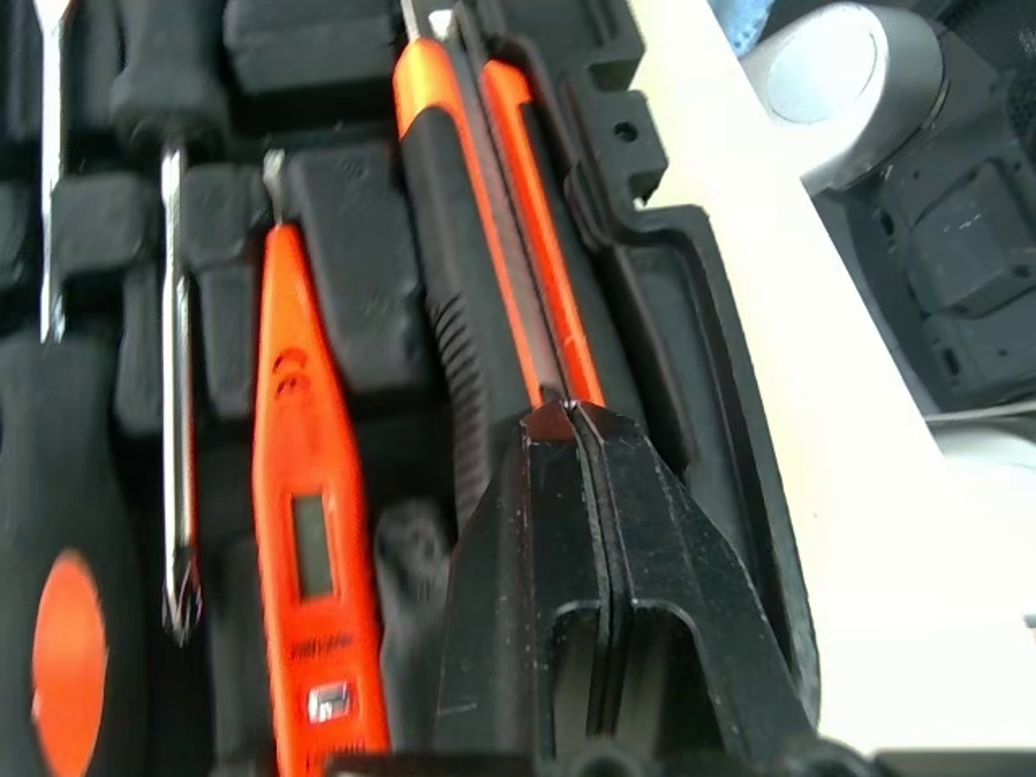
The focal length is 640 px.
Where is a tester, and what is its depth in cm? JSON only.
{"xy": [300, 488], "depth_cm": 10.3}
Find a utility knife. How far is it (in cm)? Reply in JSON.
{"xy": [488, 195], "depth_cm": 11.9}
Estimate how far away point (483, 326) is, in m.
0.108
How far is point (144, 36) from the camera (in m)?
0.127
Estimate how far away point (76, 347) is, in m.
0.109
